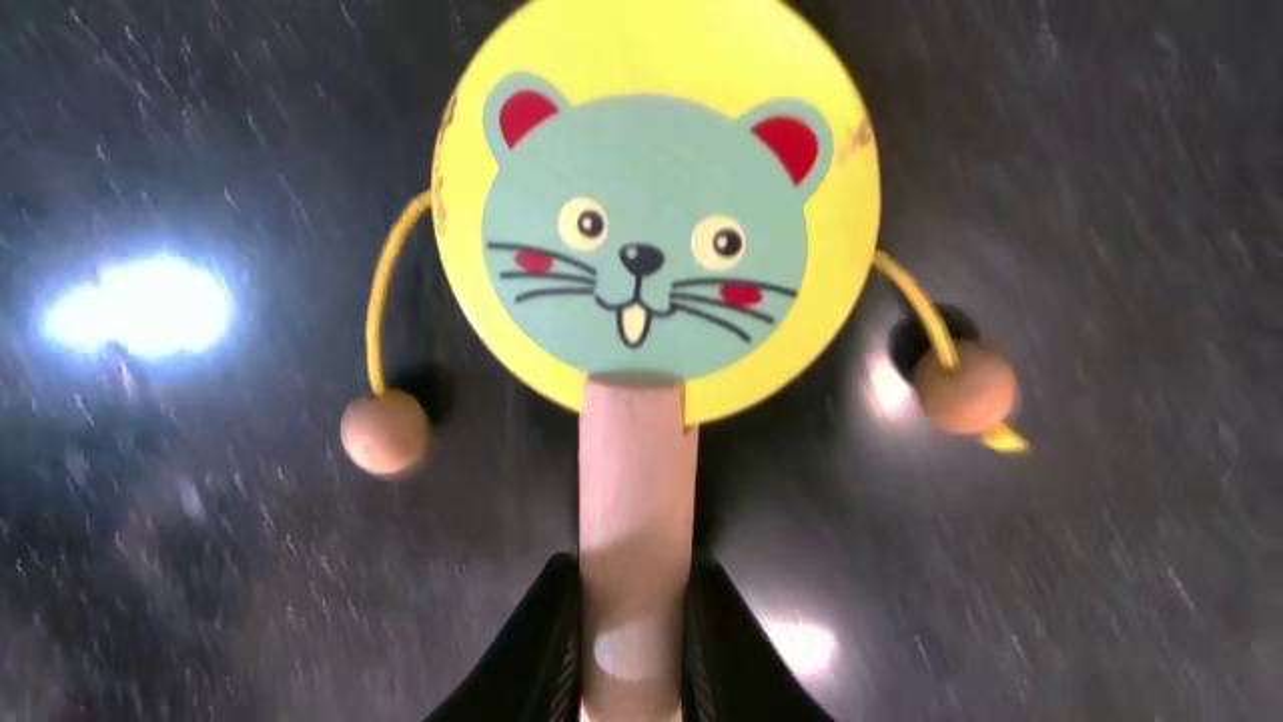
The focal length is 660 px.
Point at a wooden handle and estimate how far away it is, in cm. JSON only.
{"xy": [632, 502], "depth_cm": 7.4}
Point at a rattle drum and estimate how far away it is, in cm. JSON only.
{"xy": [658, 205], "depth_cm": 6.4}
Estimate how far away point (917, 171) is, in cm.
7.7
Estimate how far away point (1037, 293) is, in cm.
8.2
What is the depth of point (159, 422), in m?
0.098
